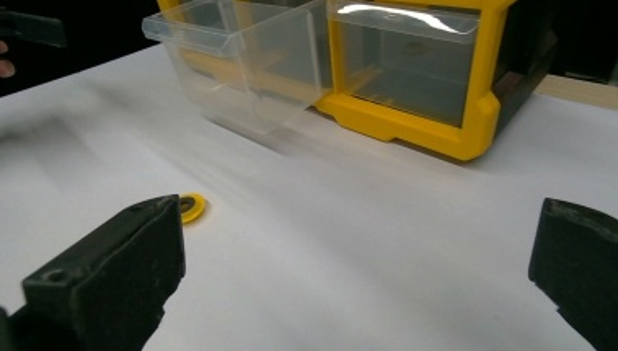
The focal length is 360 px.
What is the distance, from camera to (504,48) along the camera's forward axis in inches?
8.61

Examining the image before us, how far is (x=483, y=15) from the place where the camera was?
0.640 feet

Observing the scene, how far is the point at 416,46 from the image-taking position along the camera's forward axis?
244mm

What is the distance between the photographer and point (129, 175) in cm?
30.6

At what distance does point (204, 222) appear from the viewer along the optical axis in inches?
9.73

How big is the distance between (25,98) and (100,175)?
27.1cm

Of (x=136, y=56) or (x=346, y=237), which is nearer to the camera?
(x=346, y=237)

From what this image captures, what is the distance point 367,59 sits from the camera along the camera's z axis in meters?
0.280

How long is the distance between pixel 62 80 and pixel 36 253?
360mm

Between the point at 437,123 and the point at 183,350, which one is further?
the point at 437,123

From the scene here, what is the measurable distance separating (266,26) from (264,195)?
0.117 metres

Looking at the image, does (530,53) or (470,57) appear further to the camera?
(530,53)

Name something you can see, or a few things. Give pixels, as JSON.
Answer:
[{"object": "ring", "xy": [191, 206]}]

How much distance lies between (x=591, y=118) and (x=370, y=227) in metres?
0.211

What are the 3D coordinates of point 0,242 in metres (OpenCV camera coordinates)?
(-0.222, 0.048, 0.261)

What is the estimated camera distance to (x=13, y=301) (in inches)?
8.58

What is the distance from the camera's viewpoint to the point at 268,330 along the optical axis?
0.589 feet

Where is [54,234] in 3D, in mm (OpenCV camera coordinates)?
(-184, 43, 261)
